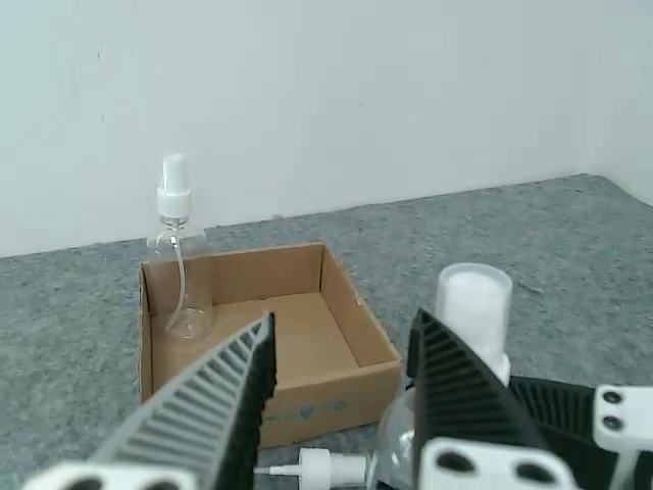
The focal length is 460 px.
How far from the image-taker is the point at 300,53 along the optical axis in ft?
1.562

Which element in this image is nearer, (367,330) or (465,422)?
(465,422)

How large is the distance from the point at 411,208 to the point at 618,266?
0.245m

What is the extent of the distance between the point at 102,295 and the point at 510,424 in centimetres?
40.5

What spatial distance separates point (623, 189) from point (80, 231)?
29.91 inches

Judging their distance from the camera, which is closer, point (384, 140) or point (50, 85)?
point (50, 85)

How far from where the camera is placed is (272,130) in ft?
1.660

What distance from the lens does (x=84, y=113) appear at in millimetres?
424

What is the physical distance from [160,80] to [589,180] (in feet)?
2.139

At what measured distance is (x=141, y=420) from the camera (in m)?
0.086

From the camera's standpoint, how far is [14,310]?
39.0cm

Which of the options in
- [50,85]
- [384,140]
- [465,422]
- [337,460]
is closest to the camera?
[465,422]

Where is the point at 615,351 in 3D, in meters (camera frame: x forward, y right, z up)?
(0.395, 0.249, -0.089)

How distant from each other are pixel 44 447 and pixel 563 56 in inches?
28.00

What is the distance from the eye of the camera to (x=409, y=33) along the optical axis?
513mm

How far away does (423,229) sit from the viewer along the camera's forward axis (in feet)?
1.847

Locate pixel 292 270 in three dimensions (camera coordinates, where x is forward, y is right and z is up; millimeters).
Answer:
(414, -29, -20)

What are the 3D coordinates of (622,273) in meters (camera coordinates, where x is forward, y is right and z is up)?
(0.506, 0.327, -0.028)

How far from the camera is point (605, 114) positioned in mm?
716

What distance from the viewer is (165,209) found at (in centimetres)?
31.4

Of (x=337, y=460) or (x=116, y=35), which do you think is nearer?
(x=337, y=460)

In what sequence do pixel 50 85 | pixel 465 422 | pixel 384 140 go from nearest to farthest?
pixel 465 422 < pixel 50 85 < pixel 384 140

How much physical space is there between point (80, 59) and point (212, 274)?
0.220m
